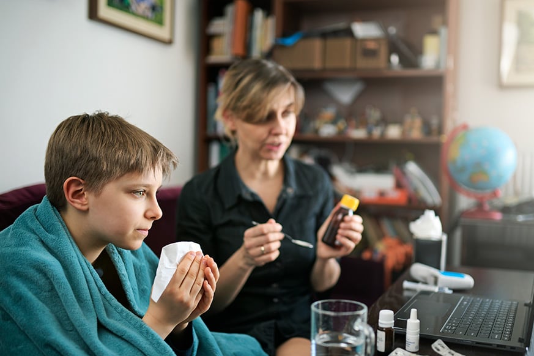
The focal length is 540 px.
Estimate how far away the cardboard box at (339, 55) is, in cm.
292.6
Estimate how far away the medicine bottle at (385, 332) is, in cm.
92.1
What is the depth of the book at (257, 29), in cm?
315.6
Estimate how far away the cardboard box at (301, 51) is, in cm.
296.9
